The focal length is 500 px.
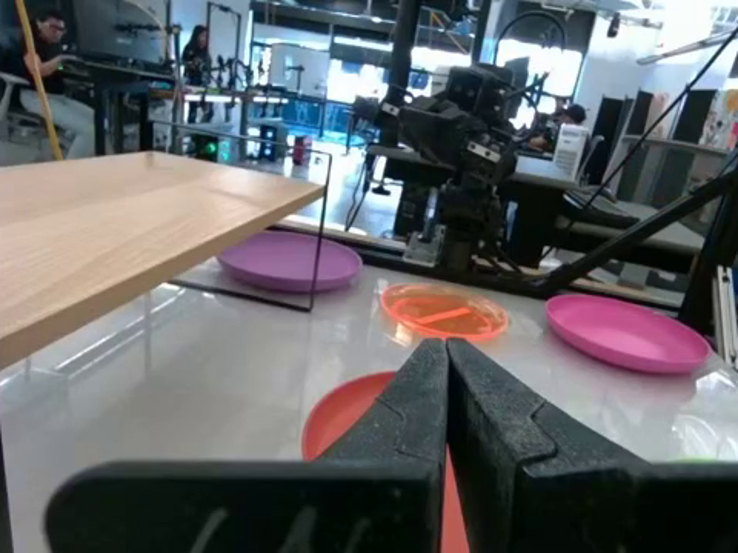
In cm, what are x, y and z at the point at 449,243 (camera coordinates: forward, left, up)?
(76.3, -12.5, 5.1)

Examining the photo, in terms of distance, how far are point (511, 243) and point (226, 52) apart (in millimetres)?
4165

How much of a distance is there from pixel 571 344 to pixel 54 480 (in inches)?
20.70

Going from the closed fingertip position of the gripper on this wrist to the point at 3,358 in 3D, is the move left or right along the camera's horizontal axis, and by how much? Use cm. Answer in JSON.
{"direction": "left", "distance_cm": 13.7}

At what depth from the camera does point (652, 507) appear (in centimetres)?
3.3

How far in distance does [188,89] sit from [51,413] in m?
4.525

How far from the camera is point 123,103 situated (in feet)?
13.549

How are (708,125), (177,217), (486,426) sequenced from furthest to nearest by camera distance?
(708,125), (177,217), (486,426)

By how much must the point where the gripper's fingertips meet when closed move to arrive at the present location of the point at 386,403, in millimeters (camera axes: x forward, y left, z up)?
(-34, 14, 1)

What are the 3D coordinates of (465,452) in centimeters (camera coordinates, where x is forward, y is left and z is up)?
(8.1, -1.6, -2.9)

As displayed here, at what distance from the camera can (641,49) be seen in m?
3.861

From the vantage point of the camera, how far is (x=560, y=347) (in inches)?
23.02

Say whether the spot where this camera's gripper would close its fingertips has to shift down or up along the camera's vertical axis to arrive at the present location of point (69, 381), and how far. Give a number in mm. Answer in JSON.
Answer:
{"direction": "down", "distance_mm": 62}

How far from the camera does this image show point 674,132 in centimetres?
234.5

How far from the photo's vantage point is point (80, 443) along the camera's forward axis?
1.100ft

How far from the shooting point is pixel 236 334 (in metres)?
0.509

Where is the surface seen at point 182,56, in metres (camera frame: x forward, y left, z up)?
(4.353, 1.592, 1.889)

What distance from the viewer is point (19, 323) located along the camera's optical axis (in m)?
0.182

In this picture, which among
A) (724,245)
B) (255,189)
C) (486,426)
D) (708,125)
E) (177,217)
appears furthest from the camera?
(708,125)

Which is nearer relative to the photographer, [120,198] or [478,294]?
[120,198]

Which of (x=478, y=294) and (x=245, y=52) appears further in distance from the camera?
(x=245, y=52)

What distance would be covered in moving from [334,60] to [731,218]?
4.023 metres

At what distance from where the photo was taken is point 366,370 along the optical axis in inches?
18.78

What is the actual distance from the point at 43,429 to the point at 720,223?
0.820m

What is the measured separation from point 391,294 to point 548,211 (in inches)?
22.61

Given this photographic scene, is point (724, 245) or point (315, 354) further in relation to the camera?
point (724, 245)

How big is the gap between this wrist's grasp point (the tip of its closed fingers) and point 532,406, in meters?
0.039
